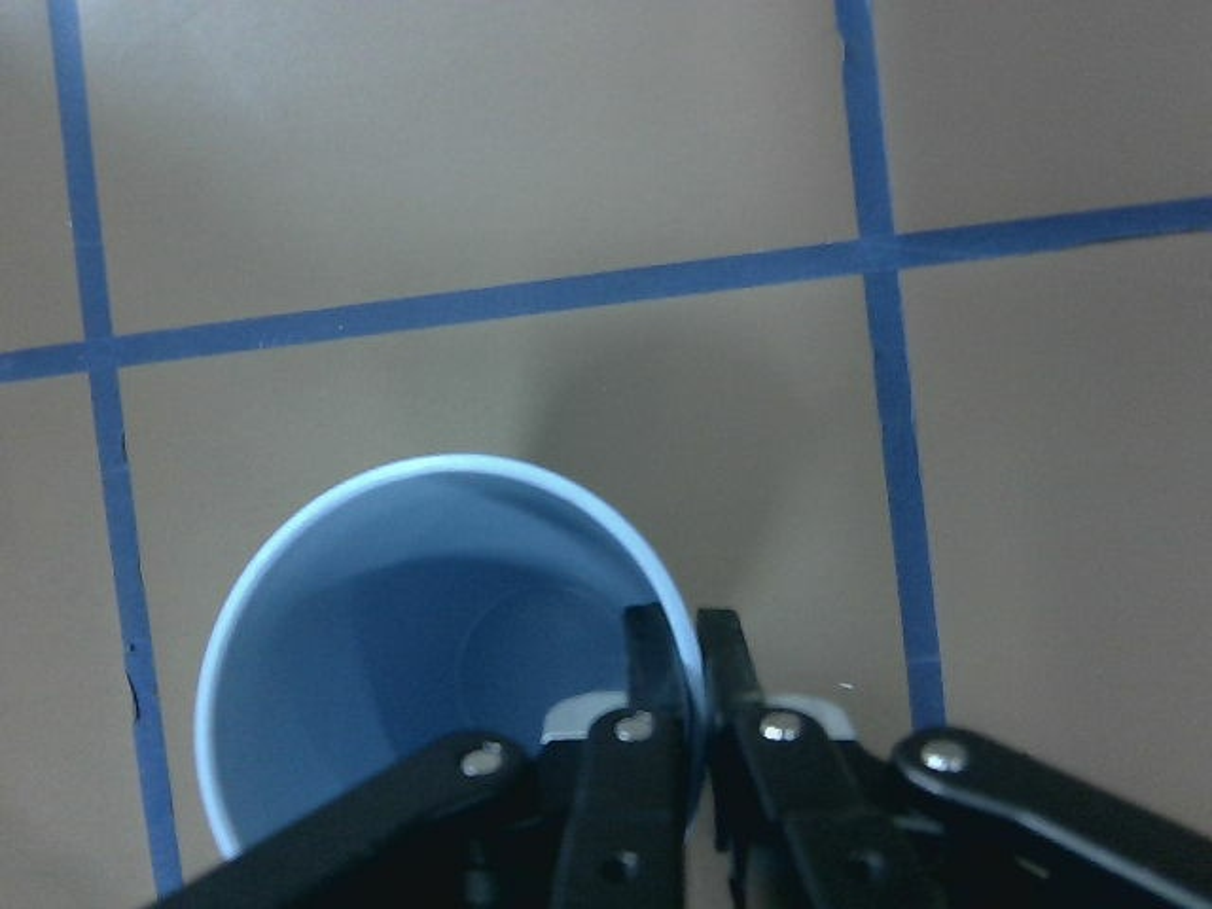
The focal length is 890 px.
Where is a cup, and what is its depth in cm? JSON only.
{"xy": [444, 595], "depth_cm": 21.7}
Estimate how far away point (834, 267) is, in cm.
25.0
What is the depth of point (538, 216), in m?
0.26
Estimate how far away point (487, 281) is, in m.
0.26
